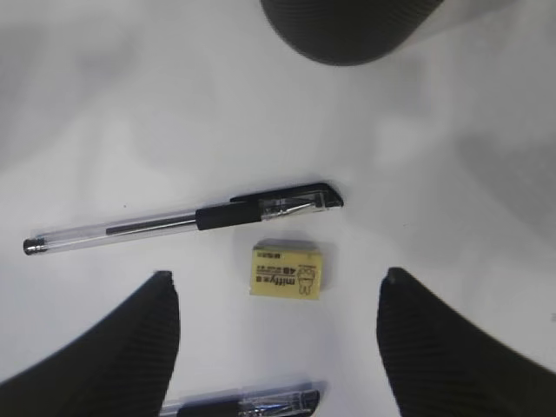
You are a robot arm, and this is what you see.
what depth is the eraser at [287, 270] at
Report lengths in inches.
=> 7.6 inches
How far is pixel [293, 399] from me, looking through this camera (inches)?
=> 8.0 inches
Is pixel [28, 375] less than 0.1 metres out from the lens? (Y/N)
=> Y
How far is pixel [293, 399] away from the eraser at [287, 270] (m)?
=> 0.063 metres
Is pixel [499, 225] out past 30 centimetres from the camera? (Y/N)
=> N
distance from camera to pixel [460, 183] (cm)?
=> 19.8 centimetres
